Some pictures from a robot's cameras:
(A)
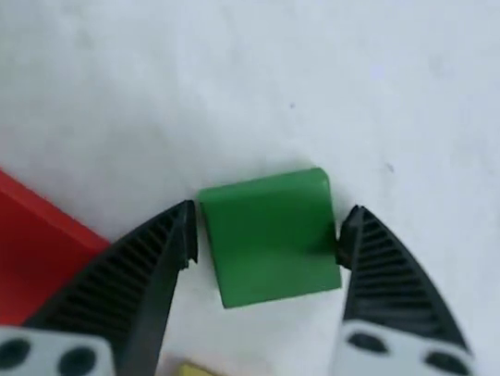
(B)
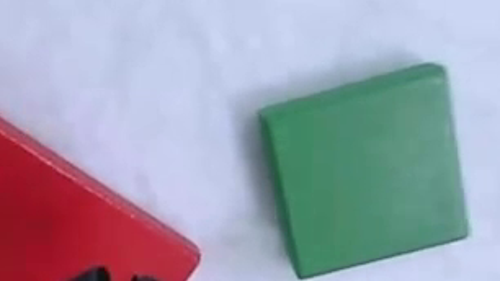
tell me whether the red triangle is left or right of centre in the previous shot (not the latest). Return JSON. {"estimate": "left"}
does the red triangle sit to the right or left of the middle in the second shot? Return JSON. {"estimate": "left"}
